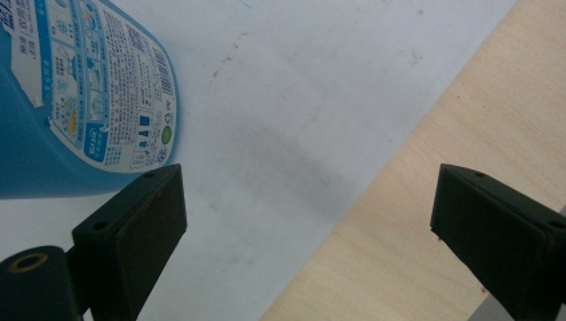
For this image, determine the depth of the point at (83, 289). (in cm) 6.1 cm.
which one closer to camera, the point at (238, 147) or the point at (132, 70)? The point at (132, 70).
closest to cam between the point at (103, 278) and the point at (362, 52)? The point at (103, 278).
